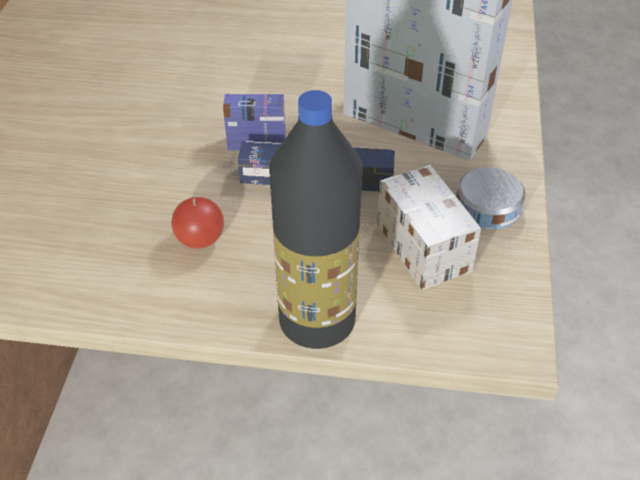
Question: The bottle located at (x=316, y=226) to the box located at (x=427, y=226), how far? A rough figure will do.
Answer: Approx. 21 cm.

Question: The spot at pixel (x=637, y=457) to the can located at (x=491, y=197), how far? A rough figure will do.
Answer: Approx. 93 cm.

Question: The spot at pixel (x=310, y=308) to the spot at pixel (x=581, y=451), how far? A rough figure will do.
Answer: Approx. 106 cm.

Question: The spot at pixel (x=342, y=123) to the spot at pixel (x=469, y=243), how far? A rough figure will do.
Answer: Approx. 32 cm.

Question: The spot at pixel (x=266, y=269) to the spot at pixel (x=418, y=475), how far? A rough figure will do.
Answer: Approx. 84 cm.

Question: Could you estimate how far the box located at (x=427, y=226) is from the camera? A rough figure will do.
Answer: Approx. 95 cm.

